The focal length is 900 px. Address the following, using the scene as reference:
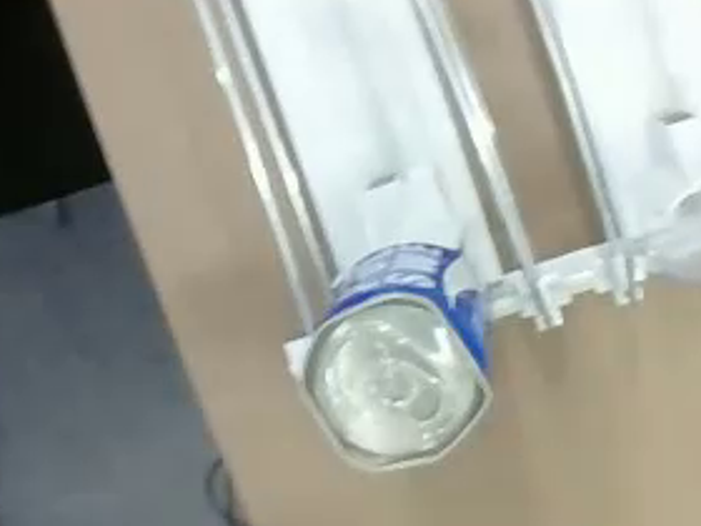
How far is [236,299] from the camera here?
397 millimetres

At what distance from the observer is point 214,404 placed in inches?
16.09

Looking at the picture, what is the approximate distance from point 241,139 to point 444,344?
0.172 metres

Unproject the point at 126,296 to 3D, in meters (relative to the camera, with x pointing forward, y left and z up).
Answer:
(1.397, 0.353, -0.051)

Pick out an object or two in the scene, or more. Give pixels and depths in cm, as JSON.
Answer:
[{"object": "dispenser", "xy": [336, 63], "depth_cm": 36.5}]

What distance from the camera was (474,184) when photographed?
0.368m

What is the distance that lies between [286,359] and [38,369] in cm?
116.4

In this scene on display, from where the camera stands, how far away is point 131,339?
1.409 meters

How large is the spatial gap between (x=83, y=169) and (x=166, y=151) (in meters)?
0.582

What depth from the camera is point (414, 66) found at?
36.1 centimetres

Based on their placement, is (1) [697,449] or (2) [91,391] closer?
(1) [697,449]

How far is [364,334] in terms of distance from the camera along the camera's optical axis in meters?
0.247

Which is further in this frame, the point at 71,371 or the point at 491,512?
the point at 71,371

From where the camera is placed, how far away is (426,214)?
1.163 feet

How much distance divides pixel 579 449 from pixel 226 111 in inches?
8.44

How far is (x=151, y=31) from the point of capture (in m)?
0.378

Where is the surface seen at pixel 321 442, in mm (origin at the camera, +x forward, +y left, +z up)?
(405, 13, -81)

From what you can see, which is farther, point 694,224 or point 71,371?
point 71,371
